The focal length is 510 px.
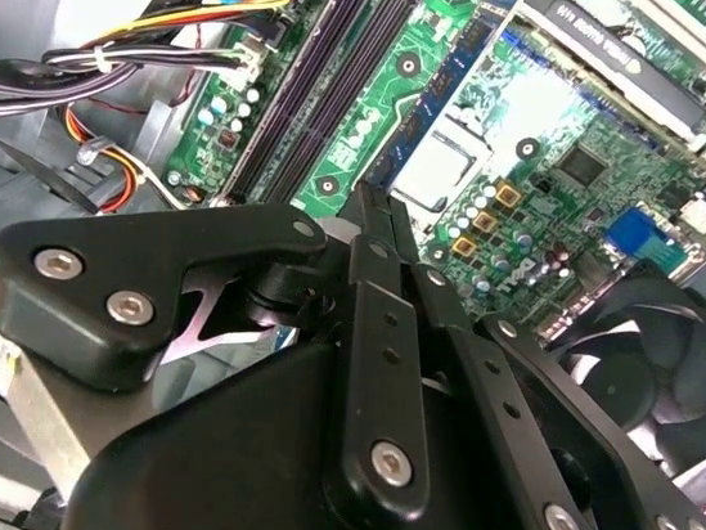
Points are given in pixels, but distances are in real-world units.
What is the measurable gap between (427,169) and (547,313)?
0.399ft

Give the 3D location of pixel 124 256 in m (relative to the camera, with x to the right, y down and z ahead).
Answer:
(-0.036, -0.001, 0.079)

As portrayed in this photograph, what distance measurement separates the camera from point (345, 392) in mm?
72

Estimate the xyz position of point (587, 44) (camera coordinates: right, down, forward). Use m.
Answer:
(0.079, -0.075, 0.172)

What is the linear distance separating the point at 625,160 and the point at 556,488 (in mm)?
236

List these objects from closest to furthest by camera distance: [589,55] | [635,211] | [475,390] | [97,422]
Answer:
1. [97,422]
2. [475,390]
3. [589,55]
4. [635,211]

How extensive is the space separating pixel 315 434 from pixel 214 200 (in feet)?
0.711

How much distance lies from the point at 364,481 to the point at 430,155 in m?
0.220

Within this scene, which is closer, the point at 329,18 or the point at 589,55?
the point at 589,55

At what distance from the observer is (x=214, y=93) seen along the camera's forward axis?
25.4 cm

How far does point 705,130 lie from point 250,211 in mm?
173

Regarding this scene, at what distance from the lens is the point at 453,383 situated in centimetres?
9.3

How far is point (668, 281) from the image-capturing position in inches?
8.52

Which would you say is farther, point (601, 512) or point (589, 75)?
point (589, 75)

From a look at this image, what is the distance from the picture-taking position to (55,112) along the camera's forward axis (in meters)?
0.232

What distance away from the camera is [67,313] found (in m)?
0.066

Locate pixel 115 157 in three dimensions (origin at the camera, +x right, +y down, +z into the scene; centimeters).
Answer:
(-12.0, -5.4, 25.1)

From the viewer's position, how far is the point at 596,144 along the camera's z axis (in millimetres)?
260

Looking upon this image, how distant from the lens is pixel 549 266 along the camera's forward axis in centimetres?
29.7

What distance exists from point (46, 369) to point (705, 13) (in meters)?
0.280

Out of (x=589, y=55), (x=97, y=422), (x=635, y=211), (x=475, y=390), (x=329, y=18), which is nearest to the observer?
(x=97, y=422)

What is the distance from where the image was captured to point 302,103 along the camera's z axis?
0.249m

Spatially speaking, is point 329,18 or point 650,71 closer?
point 650,71
